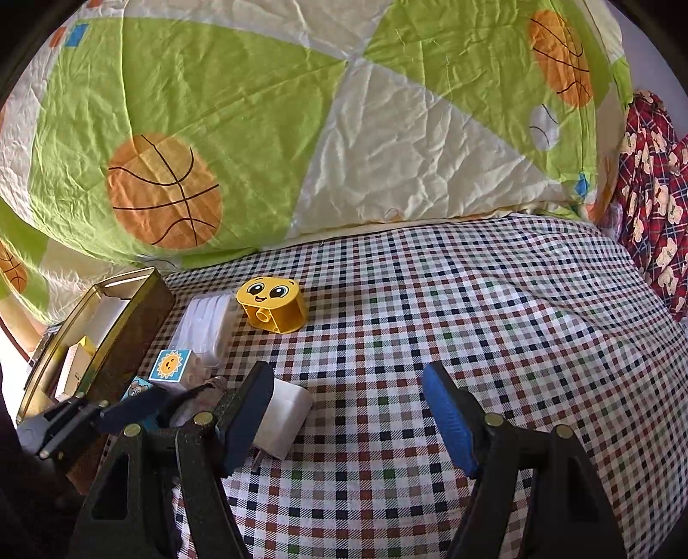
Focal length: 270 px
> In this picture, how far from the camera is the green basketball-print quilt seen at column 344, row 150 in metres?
0.237
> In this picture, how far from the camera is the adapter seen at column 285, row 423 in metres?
0.139
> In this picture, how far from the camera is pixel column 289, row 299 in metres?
0.206
